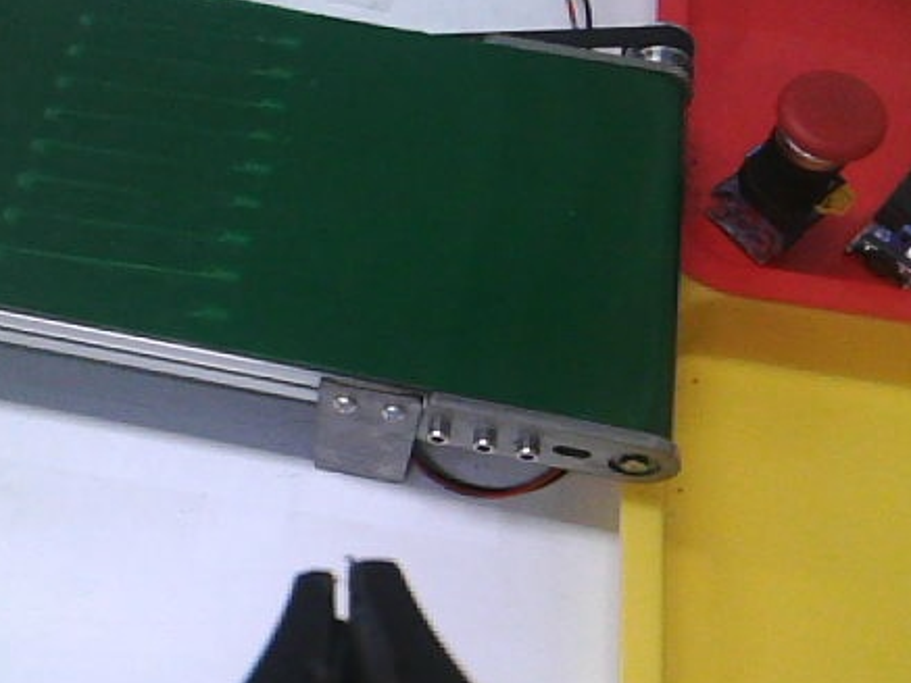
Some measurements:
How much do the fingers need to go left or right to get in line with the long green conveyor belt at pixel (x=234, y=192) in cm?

4.0 centimetres to the left.

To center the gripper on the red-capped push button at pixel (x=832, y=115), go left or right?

Right.

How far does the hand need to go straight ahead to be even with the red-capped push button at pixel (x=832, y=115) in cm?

27.5 centimetres.

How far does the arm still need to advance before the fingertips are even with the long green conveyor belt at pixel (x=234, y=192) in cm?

24.9 centimetres.

